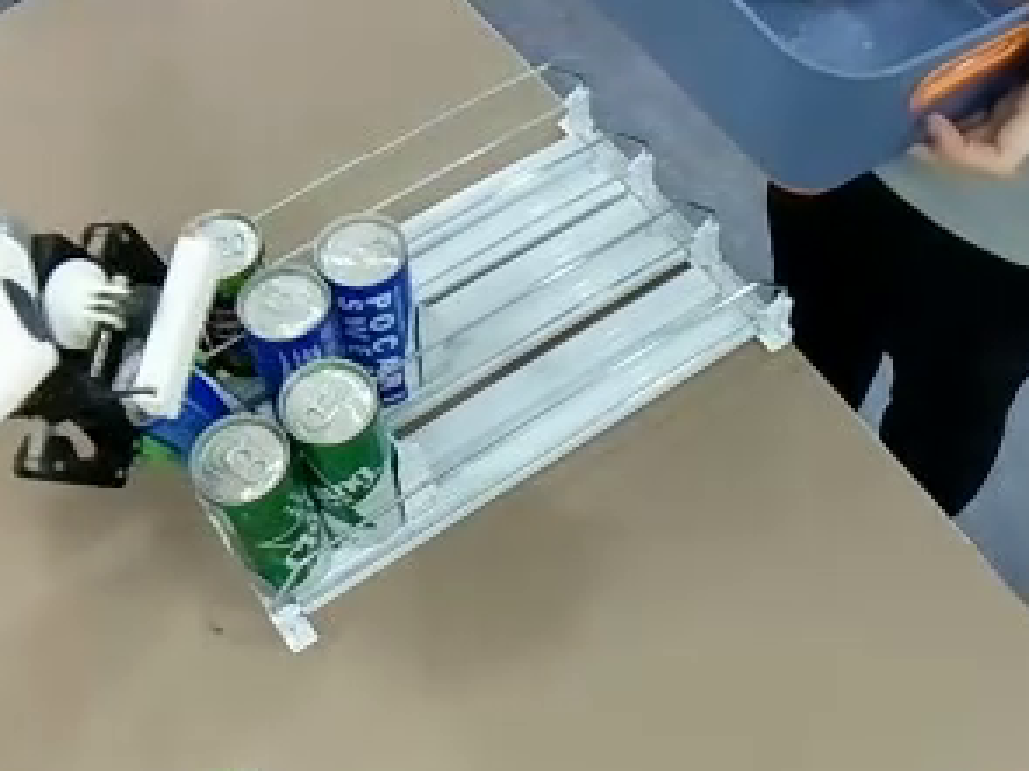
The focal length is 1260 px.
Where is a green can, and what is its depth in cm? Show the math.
Position in the image: (249, 486)
Edges: (218, 523), (304, 486)
Size in pixels = √((304 − 218)² + (523 − 486)²) = 94 px
Real size ≈ 4.9 cm
Distance from the camera = focal length × real size ÷ size in pixels = 1260 × 4.9 ÷ 94 = 65.7 cm
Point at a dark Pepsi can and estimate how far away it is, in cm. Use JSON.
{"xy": [364, 249], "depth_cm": 68.2}
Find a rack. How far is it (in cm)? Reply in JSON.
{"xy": [573, 294], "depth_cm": 83.2}
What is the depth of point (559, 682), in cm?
71.8
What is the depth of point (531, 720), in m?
0.707
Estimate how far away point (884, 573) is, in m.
0.747
